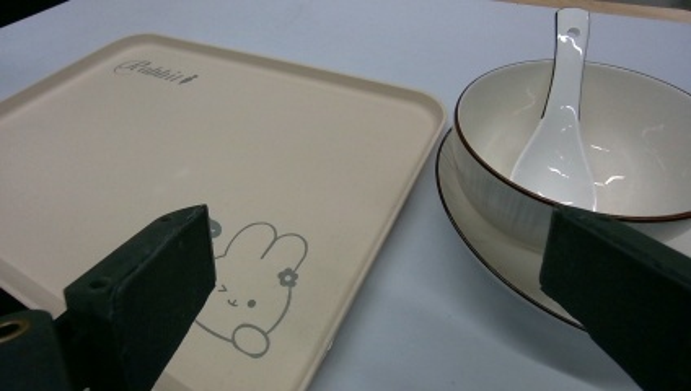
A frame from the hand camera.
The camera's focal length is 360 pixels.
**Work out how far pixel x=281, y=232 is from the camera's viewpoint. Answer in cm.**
21.8 centimeters

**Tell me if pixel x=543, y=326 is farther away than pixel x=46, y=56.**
Nope

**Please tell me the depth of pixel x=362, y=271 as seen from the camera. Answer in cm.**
18.6 centimeters

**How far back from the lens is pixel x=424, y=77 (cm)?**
32.4 centimeters

